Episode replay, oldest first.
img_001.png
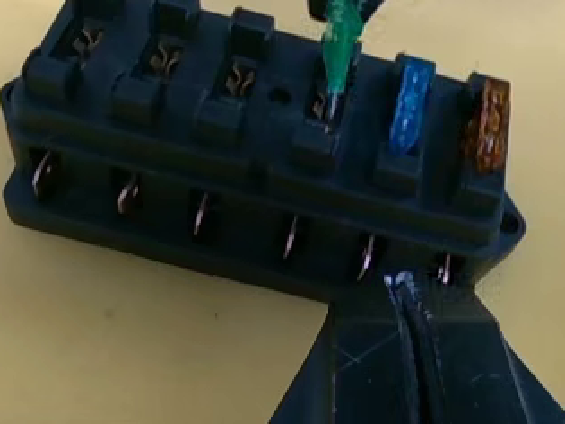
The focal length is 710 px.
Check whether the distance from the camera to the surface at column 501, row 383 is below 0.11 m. Yes
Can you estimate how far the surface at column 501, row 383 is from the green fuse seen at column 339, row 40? Somewhere around 0.076 m.
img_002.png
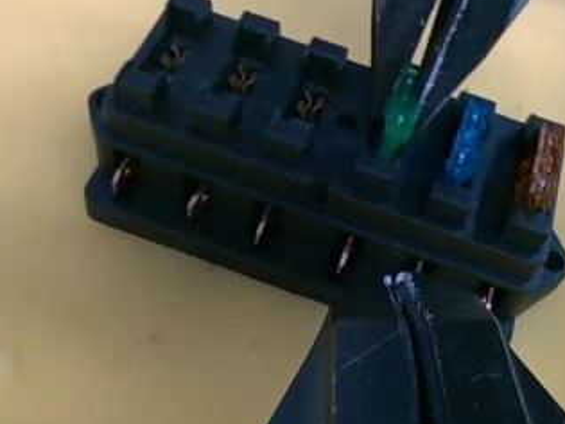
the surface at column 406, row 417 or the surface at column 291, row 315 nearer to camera Closer: the surface at column 406, row 417
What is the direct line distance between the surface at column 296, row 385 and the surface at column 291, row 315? approx 0.075 m
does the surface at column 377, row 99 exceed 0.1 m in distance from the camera Yes
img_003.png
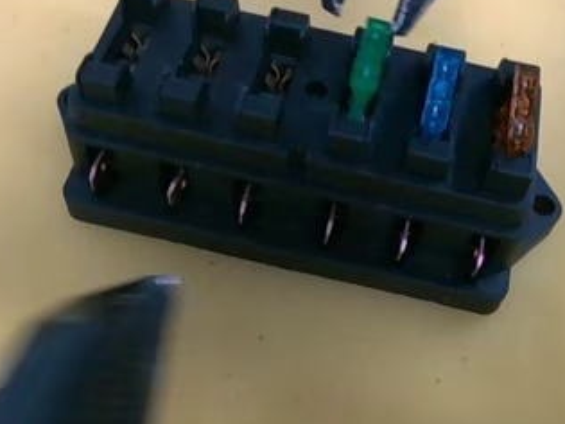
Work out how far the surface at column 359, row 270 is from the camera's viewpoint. The depth is 0.142 m.
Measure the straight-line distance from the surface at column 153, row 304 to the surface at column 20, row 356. It comes to 0.026 m.
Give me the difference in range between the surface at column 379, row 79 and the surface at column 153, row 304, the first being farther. It's 0.039 m deeper.
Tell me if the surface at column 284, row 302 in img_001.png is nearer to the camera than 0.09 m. No
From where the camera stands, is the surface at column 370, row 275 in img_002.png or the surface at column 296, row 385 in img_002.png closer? That's the surface at column 296, row 385 in img_002.png.
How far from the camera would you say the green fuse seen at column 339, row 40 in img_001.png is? I'd estimate 0.125 m.
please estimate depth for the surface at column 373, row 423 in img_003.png The depth is 0.131 m.
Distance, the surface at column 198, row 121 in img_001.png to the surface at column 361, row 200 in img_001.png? About 0.032 m, straight-line.
